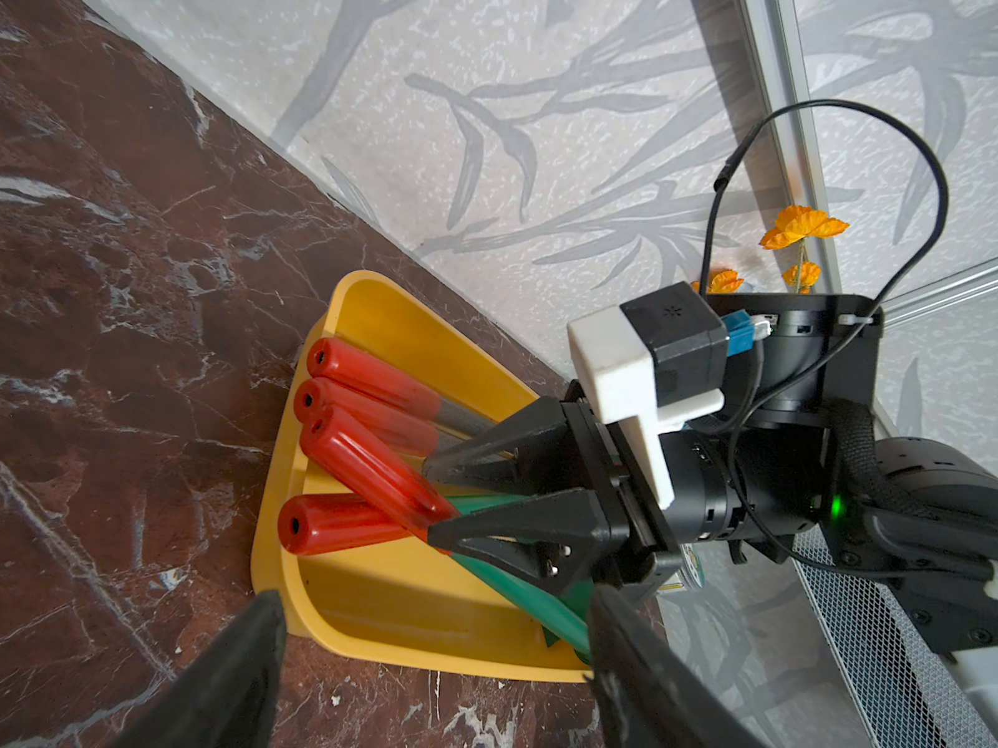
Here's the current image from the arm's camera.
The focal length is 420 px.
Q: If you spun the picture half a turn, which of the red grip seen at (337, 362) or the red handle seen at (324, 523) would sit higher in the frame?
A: The red handle.
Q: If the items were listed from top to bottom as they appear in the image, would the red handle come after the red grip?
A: Yes.
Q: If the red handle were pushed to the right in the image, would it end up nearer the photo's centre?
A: Yes.
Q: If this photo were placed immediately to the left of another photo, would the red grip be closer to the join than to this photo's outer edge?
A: No.
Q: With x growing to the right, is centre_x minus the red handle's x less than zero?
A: No.
